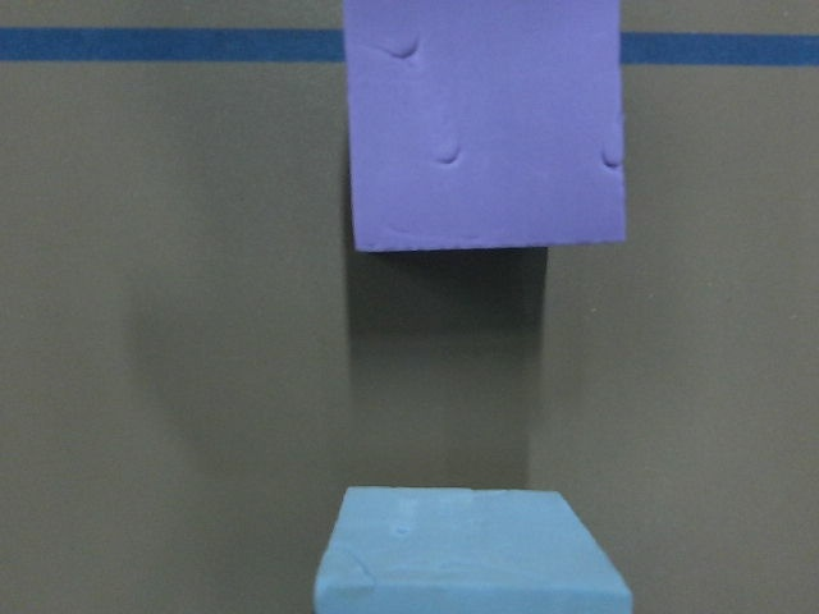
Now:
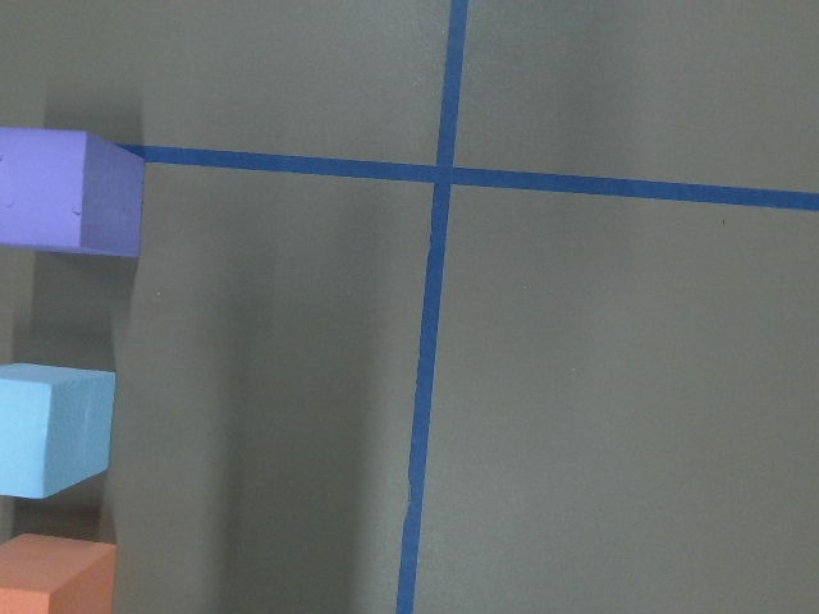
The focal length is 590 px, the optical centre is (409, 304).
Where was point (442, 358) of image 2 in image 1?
out of view
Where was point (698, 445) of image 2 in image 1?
out of view
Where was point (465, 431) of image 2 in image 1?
out of view
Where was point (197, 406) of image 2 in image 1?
[676, 502]
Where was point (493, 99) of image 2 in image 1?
out of view
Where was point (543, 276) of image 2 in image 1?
out of view
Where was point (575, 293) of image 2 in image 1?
out of view
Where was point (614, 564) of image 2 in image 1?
out of view
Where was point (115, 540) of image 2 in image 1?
out of view
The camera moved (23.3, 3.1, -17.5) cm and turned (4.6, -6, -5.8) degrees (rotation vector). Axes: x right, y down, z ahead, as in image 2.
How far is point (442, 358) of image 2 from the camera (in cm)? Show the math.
Same point in image 1: out of view, so can't triangulate
Depth by eye: about 35.3 cm
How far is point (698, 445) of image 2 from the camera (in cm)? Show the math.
Same point in image 1: out of view, so can't triangulate
Depth by eye: about 34.6 cm
